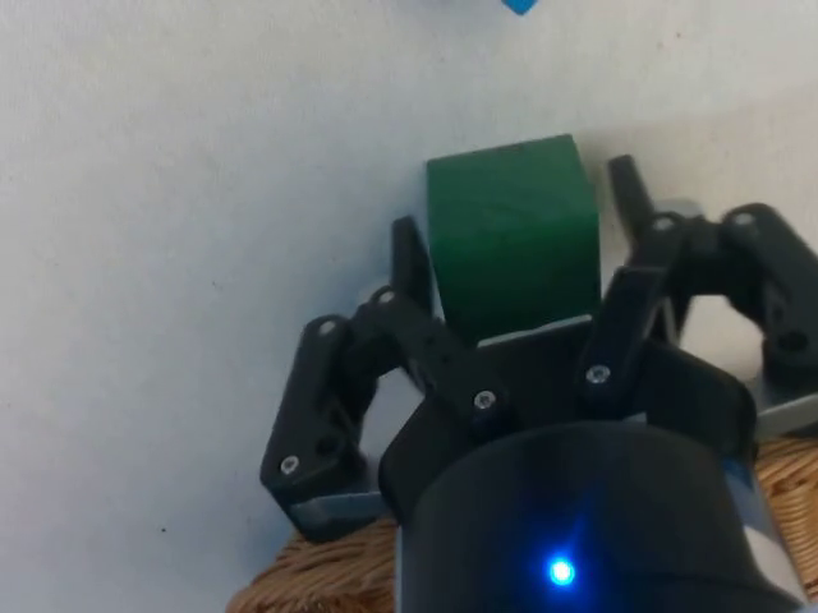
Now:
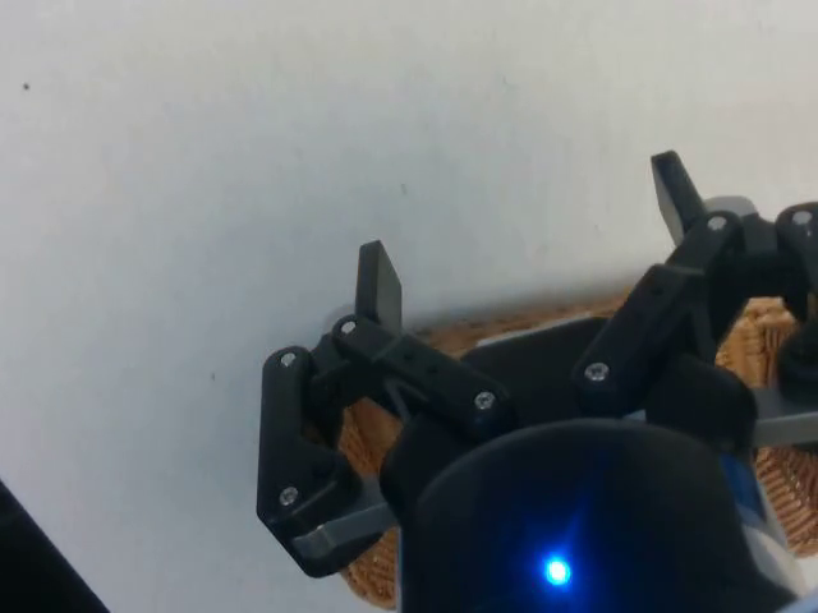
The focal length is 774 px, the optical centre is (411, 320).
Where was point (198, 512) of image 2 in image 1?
out of view
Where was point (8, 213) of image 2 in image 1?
out of view
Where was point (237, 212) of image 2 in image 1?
[155, 360]
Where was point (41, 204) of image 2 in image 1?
out of view
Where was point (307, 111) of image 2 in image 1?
[223, 238]
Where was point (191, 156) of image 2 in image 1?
[81, 303]
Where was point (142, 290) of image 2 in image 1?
[56, 452]
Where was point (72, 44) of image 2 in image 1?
out of view
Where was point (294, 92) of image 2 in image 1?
[202, 217]
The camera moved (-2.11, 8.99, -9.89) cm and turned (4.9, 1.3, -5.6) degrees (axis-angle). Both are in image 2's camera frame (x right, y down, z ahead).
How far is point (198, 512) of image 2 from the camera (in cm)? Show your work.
Match in image 1: out of view, so can't triangulate
Depth ≈ 53.7 cm
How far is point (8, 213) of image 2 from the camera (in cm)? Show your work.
Match in image 1: out of view, so can't triangulate
Depth ≈ 41.8 cm
